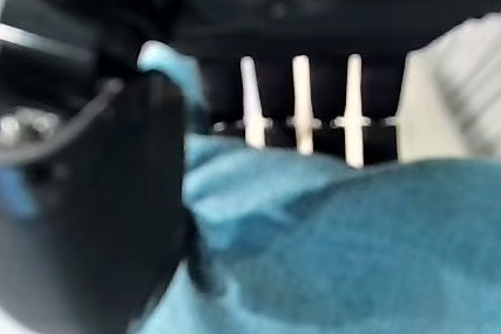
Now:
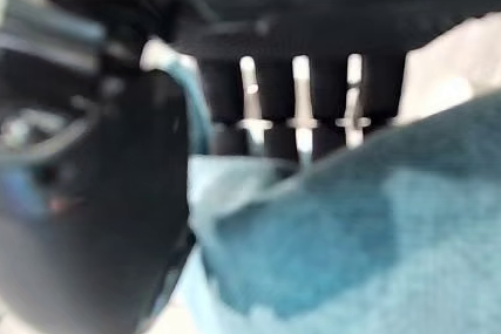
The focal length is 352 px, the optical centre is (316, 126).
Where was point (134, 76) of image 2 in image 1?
on the gripper
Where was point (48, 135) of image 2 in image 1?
moved
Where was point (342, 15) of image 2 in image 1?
on the gripper
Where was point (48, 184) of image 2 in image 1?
on the gripper
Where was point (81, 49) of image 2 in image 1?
moved
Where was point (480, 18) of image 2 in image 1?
on the gripper
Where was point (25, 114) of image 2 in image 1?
moved
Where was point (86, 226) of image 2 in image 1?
on the gripper
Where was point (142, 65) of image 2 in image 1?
on the gripper
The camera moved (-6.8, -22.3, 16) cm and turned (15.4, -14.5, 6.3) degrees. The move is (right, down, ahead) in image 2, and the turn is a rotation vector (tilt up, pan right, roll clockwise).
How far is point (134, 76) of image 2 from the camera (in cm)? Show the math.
In image 1: it moves with the camera, so can't triangulate
Estimated depth ≈ 7.1 cm
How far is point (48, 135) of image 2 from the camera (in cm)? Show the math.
In image 1: it moved, so can't triangulate
Estimated depth ≈ 6.6 cm
